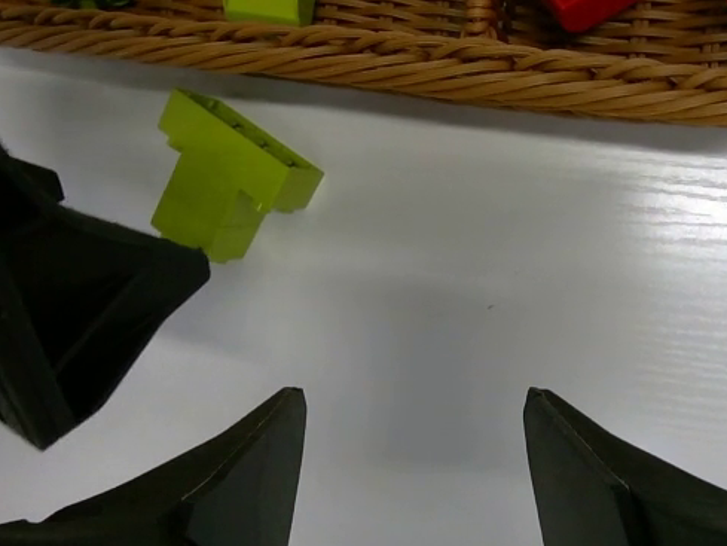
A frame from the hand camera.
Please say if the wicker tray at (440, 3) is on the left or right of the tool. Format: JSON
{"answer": "right"}
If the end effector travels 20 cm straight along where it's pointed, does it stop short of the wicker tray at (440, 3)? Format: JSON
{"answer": false}
